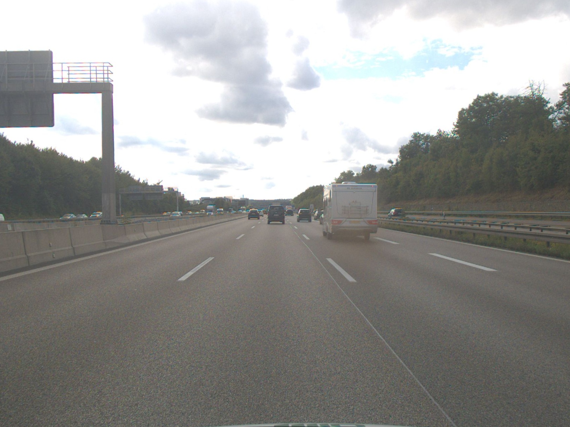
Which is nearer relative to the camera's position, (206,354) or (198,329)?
(206,354)

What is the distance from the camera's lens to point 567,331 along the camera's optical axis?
7.21 meters

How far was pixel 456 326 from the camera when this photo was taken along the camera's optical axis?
7.52 m

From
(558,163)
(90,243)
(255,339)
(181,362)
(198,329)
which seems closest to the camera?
(181,362)

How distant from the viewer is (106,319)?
7912mm

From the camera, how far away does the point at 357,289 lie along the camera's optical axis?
1104 cm

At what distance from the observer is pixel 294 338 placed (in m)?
6.88

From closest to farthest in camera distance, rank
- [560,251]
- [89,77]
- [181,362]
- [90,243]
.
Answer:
[181,362]
[560,251]
[90,243]
[89,77]

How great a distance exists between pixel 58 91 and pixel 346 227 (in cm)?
1707

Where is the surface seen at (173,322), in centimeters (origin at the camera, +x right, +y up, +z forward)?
(-150, -139, 776)

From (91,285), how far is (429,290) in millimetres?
6641

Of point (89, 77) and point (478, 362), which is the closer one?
point (478, 362)

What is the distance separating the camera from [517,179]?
235ft

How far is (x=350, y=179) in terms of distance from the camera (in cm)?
2902

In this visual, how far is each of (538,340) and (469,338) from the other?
0.82 meters

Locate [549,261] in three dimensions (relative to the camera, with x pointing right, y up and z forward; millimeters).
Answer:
(7796, -1354, 16910)

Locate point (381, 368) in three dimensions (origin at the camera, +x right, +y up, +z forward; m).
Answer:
(0.92, -1.41, 5.50)

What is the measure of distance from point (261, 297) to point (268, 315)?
1645mm

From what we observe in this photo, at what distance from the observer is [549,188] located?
203 ft

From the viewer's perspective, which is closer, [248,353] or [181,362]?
[181,362]

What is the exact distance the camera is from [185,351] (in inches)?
243

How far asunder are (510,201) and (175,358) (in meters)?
67.9

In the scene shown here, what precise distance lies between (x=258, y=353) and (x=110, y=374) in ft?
5.07
